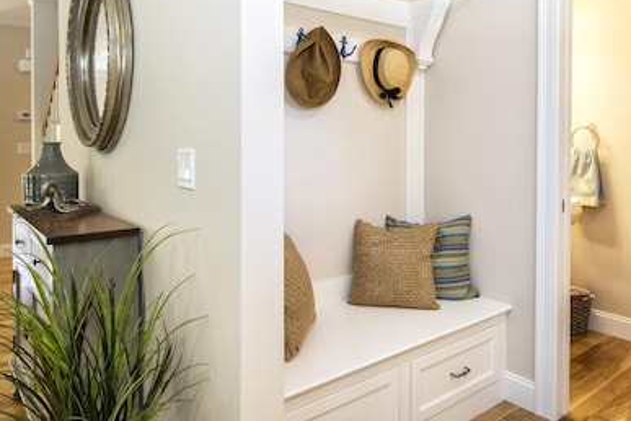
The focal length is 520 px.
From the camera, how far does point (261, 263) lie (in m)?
1.36

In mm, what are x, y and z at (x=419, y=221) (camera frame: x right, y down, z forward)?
(542, 51, 2668)

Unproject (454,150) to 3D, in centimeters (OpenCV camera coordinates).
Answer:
(68, -29, 248)

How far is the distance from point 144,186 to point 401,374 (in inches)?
44.8

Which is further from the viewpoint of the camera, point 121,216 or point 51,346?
point 121,216

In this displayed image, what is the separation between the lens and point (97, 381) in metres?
1.45

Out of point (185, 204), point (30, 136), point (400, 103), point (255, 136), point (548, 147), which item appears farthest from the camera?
point (30, 136)

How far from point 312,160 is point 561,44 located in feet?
3.76

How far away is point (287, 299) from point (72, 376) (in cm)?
67

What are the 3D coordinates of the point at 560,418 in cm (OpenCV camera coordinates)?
(103, 86, 219)

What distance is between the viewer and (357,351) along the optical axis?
6.04 ft

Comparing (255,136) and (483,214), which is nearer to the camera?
(255,136)

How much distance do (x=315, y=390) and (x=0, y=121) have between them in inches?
202

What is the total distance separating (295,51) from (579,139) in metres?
2.01

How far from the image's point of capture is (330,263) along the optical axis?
2411 millimetres

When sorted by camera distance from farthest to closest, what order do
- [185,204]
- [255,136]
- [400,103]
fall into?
[400,103]
[185,204]
[255,136]

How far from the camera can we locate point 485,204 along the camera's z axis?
7.73 feet

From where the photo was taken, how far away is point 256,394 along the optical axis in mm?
1395

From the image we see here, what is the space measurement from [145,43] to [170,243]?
708 millimetres

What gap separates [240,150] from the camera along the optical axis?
1.29 metres

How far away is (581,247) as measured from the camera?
125 inches

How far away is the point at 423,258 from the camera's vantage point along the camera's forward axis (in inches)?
91.1

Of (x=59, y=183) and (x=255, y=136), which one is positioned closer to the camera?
(x=255, y=136)
